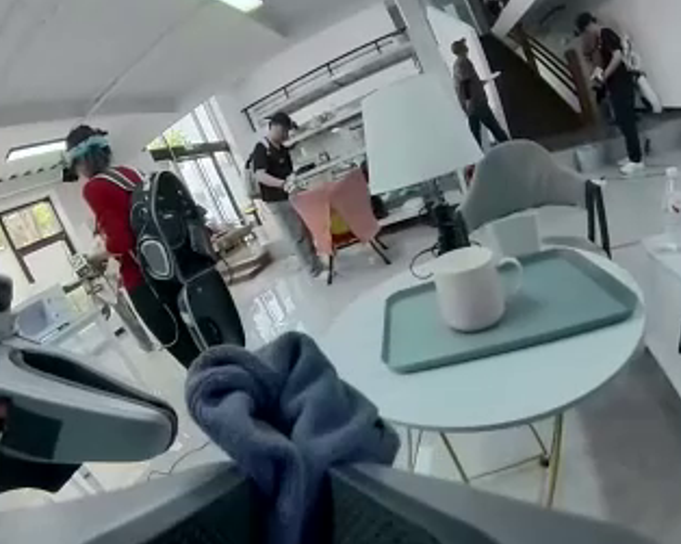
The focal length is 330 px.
Depth order question: does the soft blue-grey fleece cloth at [283, 397] come after pixel [68, 365] going away from the camera? Return a boolean.
false
Give an estimate of the distance between the soft blue-grey fleece cloth at [283, 397] and pixel [126, 55]. (Unit: m) Digits only.
3.89
Please identify which of pixel [126, 55] and pixel [538, 191] is nearest the camera.
pixel [538, 191]
Along the viewing direction, how far away is pixel [250, 133] (m)? Digits only.
4.52
What's the straight distance from pixel [504, 443] over to pixel [68, 365] (m)? Digits only.
1.12
Between pixel [538, 191] and pixel [246, 287], what's the distance (m)? Digits only.
3.22
Next, the distance between pixel [421, 27] and pixel [250, 133]. (Unit: m) Digits only.
2.67
